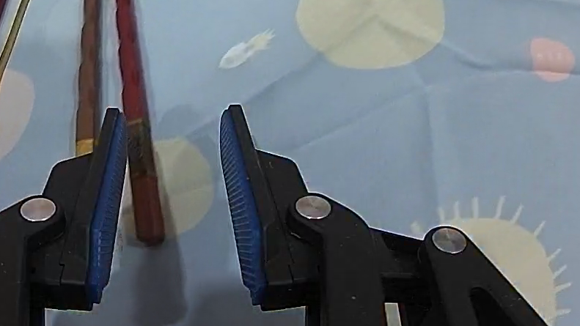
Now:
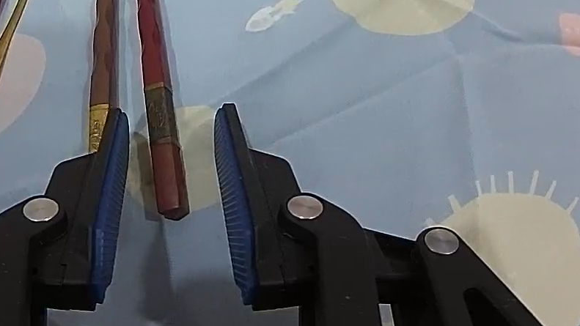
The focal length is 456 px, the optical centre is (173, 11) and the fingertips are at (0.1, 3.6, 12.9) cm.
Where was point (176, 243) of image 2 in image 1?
[154, 267]
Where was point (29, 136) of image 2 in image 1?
[20, 168]
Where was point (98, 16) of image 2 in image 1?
[83, 54]
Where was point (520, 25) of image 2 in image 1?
[491, 53]
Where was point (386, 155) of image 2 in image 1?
[351, 185]
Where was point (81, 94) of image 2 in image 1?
[68, 130]
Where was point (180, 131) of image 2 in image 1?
[158, 163]
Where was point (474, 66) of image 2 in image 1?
[442, 96]
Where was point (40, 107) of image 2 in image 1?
[30, 141]
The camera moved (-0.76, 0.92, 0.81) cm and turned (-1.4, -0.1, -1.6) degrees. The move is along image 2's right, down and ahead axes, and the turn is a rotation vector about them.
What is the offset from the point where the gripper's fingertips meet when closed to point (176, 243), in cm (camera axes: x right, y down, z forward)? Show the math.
In image 1: (154, 267)
Lens distortion: too large to triangulate
Depth by eye ≈ 11.0 cm
Right of the camera ≈ 0.1 cm
Down from the camera ≈ 6.2 cm
From the fingertips = (right, down, depth) − fingertips = (0.1, 6.2, 11.0) − (0.1, 3.6, 12.9) = (0.0, 2.6, -1.9) cm
Between the fingers? no
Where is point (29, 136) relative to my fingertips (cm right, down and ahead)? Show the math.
In image 1: (20, 168)
Lens distortion: too large to triangulate
Depth by eye ≈ 14.1 cm
Right of the camera ≈ -4.7 cm
Down from the camera ≈ 4.1 cm
From the fingertips = (right, down, depth) − fingertips = (-4.7, 4.1, 14.1) − (0.1, 3.6, 12.9) = (-4.8, 0.5, 1.2) cm
Between the fingers? maybe
